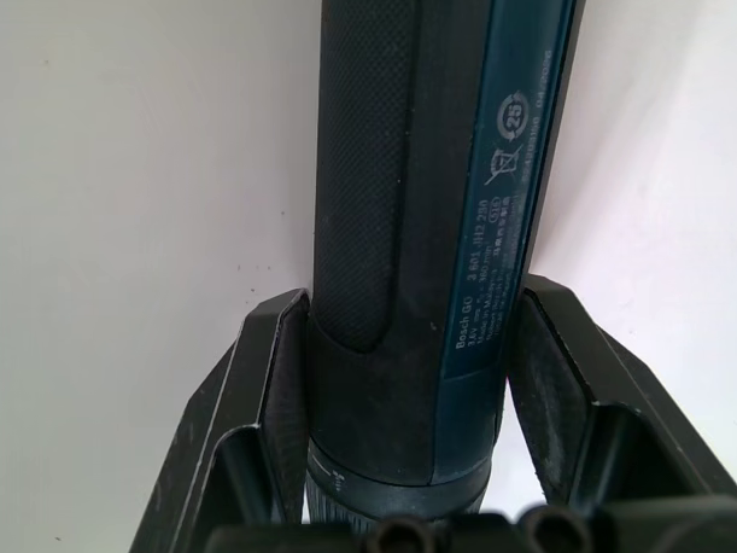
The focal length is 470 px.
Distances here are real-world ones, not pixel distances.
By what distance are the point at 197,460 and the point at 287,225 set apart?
0.049m

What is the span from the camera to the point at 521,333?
0.264ft

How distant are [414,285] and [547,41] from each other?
0.036 meters

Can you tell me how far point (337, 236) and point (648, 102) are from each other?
0.216 feet

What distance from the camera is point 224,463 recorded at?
0.196 feet

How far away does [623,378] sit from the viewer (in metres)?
0.063

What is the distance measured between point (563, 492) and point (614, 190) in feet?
0.201

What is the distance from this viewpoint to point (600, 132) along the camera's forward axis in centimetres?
9.1

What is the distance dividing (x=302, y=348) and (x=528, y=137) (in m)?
0.051

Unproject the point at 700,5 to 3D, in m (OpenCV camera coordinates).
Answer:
(0.058, -0.047, 0.081)

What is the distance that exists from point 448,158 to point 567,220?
0.050m

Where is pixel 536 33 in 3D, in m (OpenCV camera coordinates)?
(0.021, -0.030, 0.058)

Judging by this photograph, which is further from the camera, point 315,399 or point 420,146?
point 315,399

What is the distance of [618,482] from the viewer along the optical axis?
6.3 centimetres

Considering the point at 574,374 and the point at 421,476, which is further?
the point at 421,476

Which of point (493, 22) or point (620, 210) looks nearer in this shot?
point (493, 22)

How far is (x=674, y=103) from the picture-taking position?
3.46 inches

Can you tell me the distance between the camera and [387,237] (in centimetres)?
6.7

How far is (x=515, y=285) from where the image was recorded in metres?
0.073

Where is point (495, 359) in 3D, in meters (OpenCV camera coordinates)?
(0.021, 0.014, 0.078)

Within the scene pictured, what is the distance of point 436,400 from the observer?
0.251 ft
